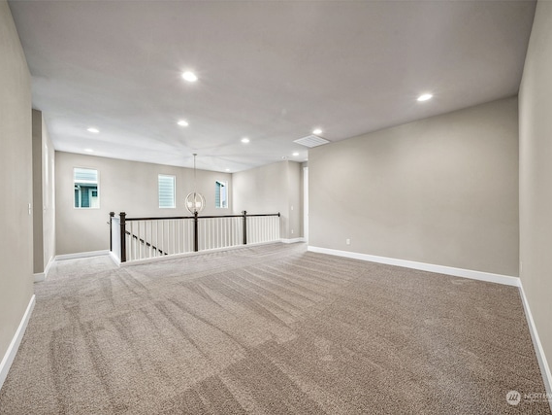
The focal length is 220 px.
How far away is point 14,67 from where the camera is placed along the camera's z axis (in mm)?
1821

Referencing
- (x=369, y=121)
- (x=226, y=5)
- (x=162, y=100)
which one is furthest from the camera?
(x=369, y=121)

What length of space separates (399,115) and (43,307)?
5.79 meters

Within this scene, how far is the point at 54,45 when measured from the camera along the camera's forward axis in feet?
6.67

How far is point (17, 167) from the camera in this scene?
1.92m

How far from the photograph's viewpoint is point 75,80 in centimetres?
259

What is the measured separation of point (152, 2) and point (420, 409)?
3.25 metres

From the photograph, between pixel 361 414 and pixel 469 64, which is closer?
pixel 361 414

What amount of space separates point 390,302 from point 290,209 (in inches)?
189

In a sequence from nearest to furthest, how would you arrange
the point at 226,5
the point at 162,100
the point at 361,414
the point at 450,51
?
the point at 361,414 < the point at 226,5 < the point at 450,51 < the point at 162,100

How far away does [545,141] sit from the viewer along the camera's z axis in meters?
1.70

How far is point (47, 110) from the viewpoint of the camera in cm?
333

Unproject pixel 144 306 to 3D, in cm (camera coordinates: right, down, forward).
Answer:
(-159, 118, 257)

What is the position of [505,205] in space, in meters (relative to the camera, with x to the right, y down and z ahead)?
(3.34, -0.03, 3.36)

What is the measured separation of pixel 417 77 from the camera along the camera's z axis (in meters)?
2.73

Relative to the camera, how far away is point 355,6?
5.75ft

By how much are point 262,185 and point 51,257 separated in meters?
5.93

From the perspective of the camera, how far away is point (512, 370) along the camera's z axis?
1.63 m

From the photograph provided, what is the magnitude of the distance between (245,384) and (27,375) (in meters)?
1.56

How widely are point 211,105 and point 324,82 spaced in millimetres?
1683

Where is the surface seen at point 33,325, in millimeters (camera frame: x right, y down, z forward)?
(-2473, 1193, 2144)

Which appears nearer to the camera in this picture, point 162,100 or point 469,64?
point 469,64

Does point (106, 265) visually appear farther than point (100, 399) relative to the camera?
Yes
